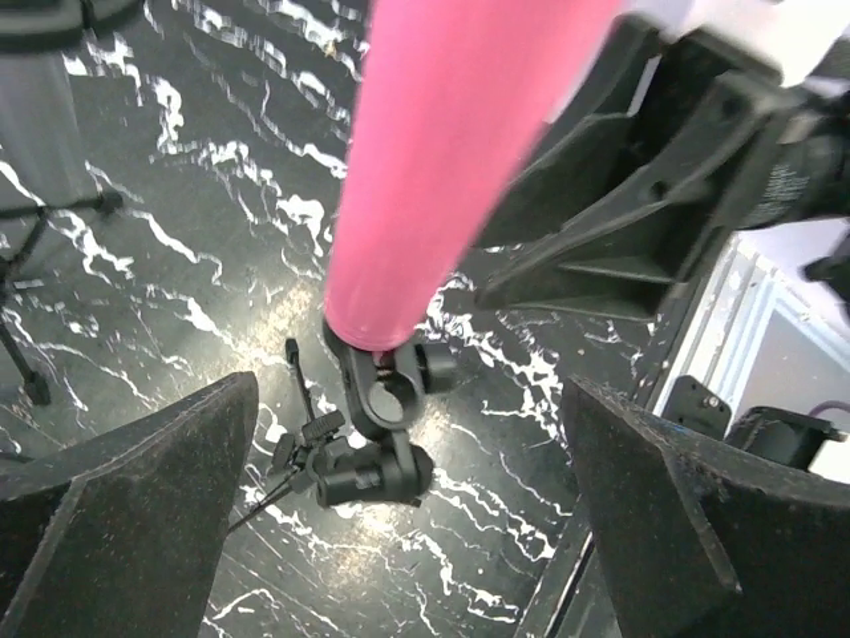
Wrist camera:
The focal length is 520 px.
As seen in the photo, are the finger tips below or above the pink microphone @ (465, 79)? Below.
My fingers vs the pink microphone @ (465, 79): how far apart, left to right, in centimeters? Right by 1.0 cm.
